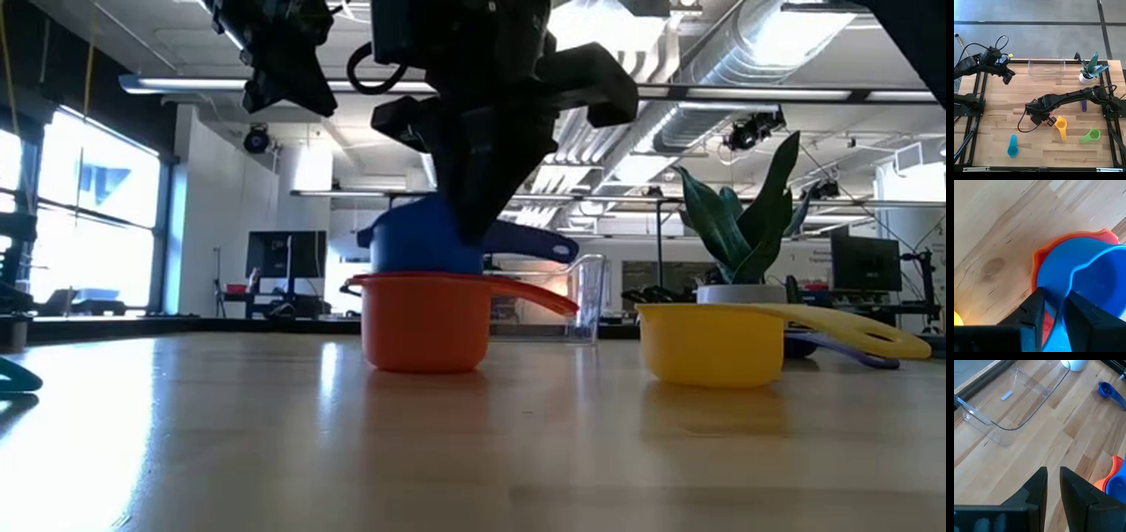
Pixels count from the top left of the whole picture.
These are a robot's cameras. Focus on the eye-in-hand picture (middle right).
1. Looking at this frame, how far are the fingertips from the blue cup at column 1094, row 280?
about 5.8 cm
